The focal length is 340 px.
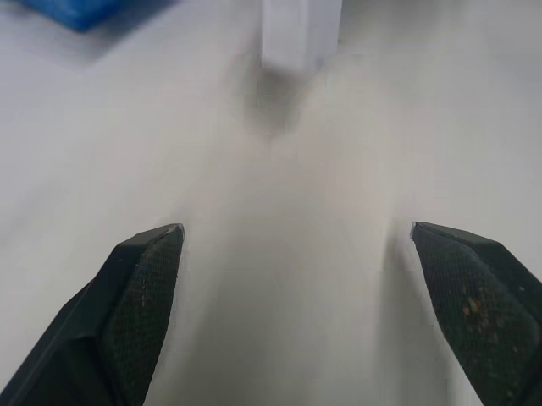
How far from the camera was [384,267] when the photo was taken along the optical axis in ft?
0.351

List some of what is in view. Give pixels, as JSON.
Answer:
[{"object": "coupler", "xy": [300, 30]}]

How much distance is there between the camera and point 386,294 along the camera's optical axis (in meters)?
0.103

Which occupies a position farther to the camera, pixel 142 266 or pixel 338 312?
pixel 338 312

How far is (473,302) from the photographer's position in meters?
0.071

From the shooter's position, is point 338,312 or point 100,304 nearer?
point 100,304

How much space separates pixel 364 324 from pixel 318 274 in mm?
20

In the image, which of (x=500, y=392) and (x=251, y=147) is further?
(x=251, y=147)

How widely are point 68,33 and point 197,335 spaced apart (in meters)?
0.161

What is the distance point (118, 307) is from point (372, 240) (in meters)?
0.080

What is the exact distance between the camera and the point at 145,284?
0.239 feet

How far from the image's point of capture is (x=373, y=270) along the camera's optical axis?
0.349ft

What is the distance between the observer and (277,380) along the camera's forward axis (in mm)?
88

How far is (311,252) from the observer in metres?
0.109

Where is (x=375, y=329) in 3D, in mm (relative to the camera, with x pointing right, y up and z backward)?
(31, -37, -97)

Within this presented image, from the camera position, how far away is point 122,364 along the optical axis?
6.2 cm

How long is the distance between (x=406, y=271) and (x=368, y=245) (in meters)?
0.014

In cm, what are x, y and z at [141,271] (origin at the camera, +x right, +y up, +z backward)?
(-2.8, -1.4, -7.1)
